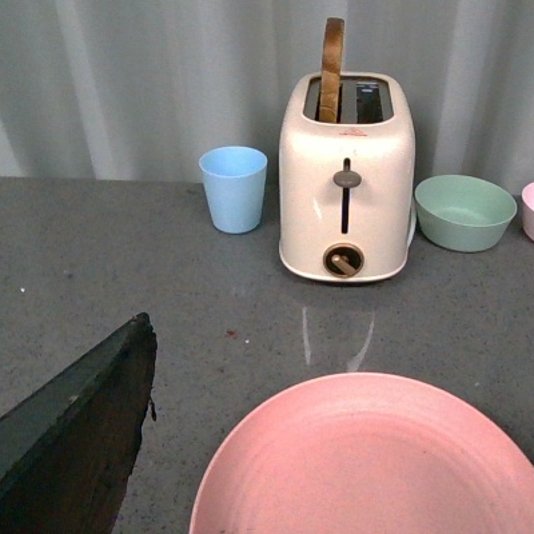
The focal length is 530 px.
Along the gripper's pointing direction, would the pink plate at pixel [371, 467] lie beyond a 30cm advance?
Answer: no
Is the pink plate at pixel [371, 467] leftwards compared to the claw?
Answer: no
Which way, up or down in the wrist camera picture, should the jaws move so they point straight at the pink plate at pixel [371, 467]?
Answer: down
